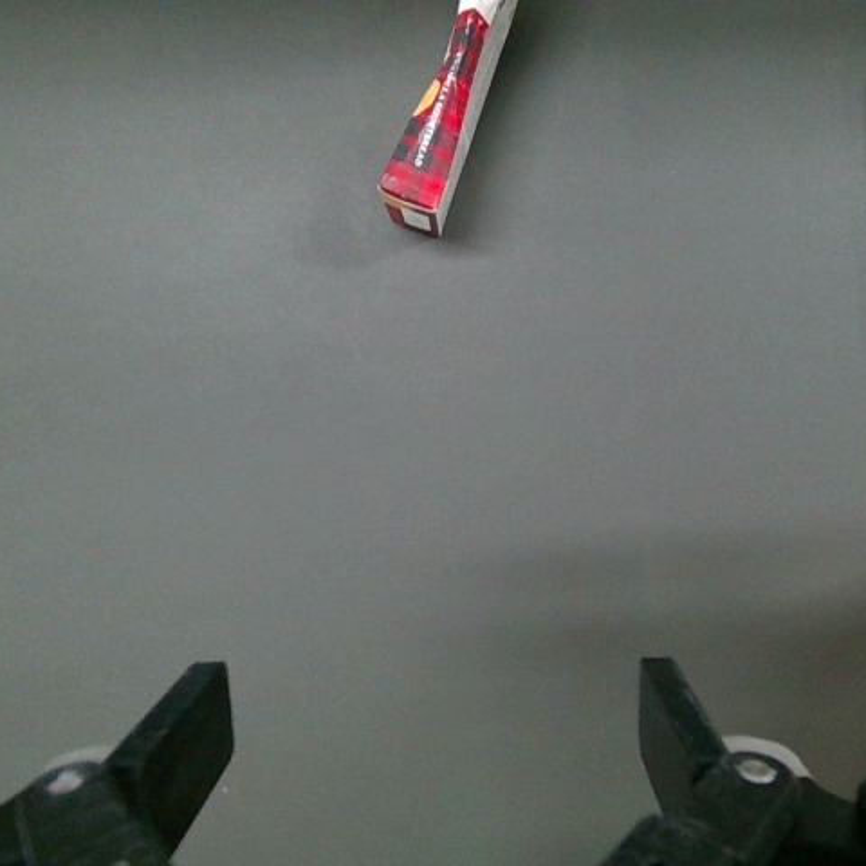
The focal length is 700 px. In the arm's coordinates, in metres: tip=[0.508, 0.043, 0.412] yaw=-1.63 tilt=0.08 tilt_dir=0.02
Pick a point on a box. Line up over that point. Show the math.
Box: pixel (446, 123)
Spot straight below the gripper: (466, 462)
Error right in the image ≈ -0.008 m
Error up in the image ≈ 0.228 m
Image right, in the arm's axes = (cos(yaw), sin(yaw)) = (cos(-1.63), sin(-1.63)) = (-0.059, -0.998)
Image up, in the arm's axes = (-sin(yaw), cos(yaw)) = (0.998, -0.059)
Move = error right × image right + error up × image up = -0.008 × (-0.059, -0.998) + 0.228 × (0.998, -0.059) = (0.228, -0.005) m
Goal = tip + move = (0.508, 0.043) + (0.228, -0.005) = (0.736, 0.038) m
Distance to move = √(0.228² + (-0.005)²) = 0.228 m
Lined up before moving (within 0.02 m)? 0.228 ≥ 0.02, so no
